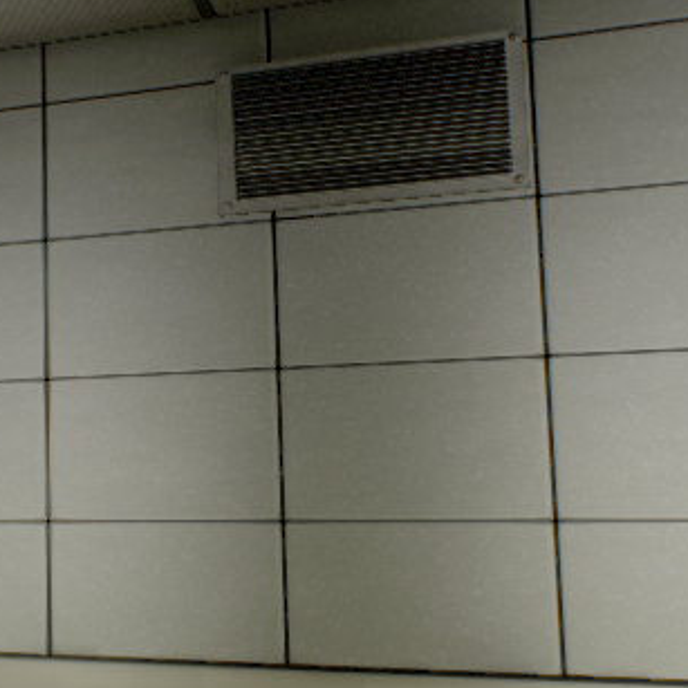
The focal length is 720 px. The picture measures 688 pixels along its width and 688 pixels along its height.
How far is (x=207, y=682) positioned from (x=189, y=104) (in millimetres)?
1893

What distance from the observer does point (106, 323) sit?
2368mm

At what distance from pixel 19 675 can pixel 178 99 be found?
201 cm

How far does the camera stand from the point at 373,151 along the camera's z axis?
232 cm

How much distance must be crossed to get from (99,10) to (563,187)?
1574 mm

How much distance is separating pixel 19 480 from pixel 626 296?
80.1 inches

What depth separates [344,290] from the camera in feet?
7.59

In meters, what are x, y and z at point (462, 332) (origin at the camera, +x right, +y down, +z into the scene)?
(0.35, -0.03, 2.27)

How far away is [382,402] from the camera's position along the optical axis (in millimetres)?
2267

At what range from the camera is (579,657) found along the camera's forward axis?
2.15m

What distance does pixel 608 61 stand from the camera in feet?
7.61

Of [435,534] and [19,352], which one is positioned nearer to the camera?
[435,534]

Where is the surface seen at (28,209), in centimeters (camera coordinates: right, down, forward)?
(-113, -47, 244)

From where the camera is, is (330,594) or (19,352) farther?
(19,352)

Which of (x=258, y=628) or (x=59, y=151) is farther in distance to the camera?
(x=59, y=151)

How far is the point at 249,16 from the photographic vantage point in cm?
243

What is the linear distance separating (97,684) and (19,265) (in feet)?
4.73

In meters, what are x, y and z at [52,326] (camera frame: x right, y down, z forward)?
(-1.02, -0.06, 2.38)

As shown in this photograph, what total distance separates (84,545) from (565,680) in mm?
1537

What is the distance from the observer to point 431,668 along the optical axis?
2.17 m

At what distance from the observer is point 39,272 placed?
241 centimetres
